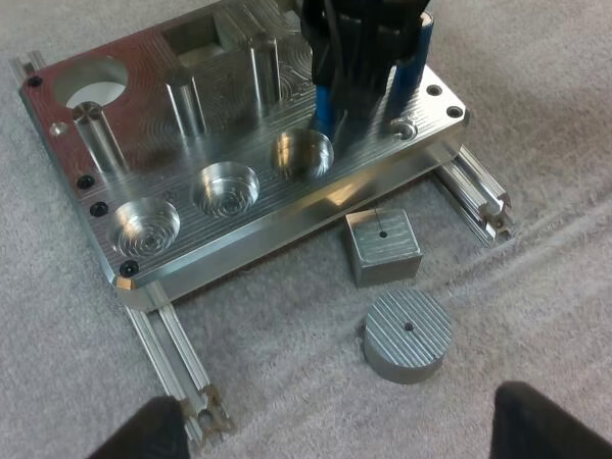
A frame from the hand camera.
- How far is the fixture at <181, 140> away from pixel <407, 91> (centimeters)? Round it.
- Close to 15 cm.
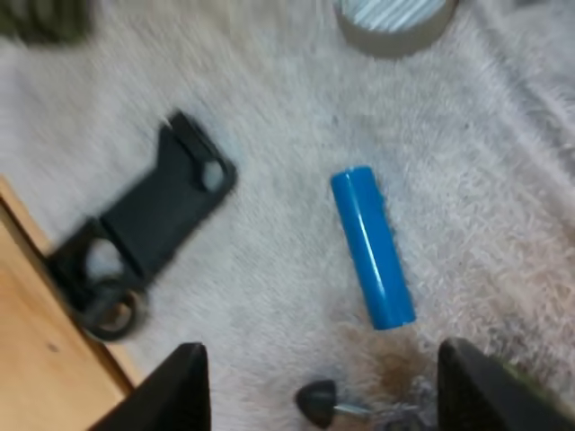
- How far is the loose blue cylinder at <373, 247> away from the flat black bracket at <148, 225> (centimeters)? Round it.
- Close to 10 cm.
